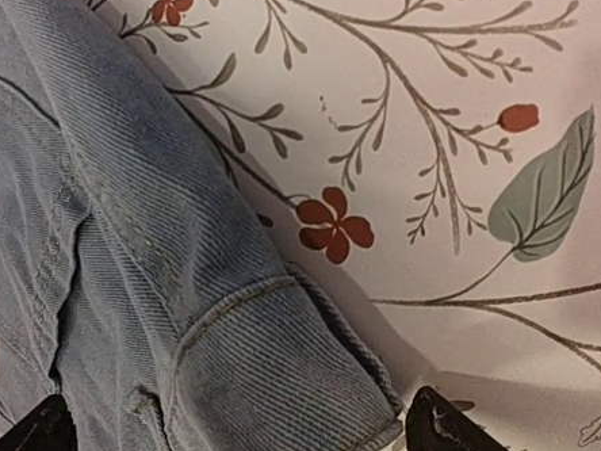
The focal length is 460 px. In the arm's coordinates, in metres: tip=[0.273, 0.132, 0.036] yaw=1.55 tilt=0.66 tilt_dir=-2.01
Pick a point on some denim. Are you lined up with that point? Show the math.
Denim: at (271, 375)
Spot straight below the gripper: (239, 419)
Error right in the image: about 0.005 m
Error up in the image: about 0.011 m
Image right, in the arm's axes = (cos(yaw), sin(yaw)) = (cos(1.55), sin(1.55)) = (0.021, 1.000)
Image up, in the arm's axes = (-sin(yaw), cos(yaw)) = (-1.000, 0.021)
Move = error right * image right + error up * image up = 0.005 * (0.021, 1.000) + 0.011 * (-1.000, 0.021) = (-0.011, 0.005) m
Goal = tip + move = (0.273, 0.132) + (-0.011, 0.005) = (0.262, 0.137) m
Distance to move = sqrt((-0.011)^2 + 0.005^2) = 0.012 m
Lined up (within 0.02 m)? 0.012 < 0.02, so yes
